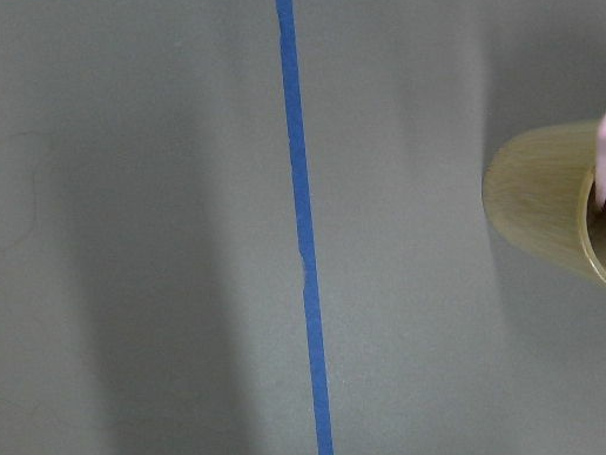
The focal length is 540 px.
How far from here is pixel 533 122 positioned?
33.3 centimetres

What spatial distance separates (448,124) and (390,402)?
18.5 centimetres

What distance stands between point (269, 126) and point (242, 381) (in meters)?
0.167

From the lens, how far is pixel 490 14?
32.4cm

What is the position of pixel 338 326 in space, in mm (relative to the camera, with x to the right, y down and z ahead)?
(23, 64, 355)

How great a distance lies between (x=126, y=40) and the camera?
33.3cm

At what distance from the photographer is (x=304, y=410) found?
0.364m

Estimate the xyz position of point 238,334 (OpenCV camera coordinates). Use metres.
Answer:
(-0.041, 0.069, 0.358)

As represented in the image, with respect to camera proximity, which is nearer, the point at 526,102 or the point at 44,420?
the point at 526,102

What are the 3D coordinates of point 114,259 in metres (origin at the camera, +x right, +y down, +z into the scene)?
(-0.120, 0.020, 0.353)

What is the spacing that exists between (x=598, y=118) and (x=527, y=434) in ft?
0.695

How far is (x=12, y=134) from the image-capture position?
1.127 ft

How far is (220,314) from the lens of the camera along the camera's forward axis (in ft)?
1.169

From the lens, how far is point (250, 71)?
1.095 feet

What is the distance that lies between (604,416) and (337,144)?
0.254 m

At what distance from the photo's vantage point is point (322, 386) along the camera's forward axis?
361mm

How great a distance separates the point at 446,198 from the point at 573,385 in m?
0.152

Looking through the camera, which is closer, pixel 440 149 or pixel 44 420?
pixel 440 149

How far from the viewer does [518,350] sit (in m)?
0.354

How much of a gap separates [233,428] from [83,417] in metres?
0.099

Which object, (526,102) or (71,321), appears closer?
(526,102)
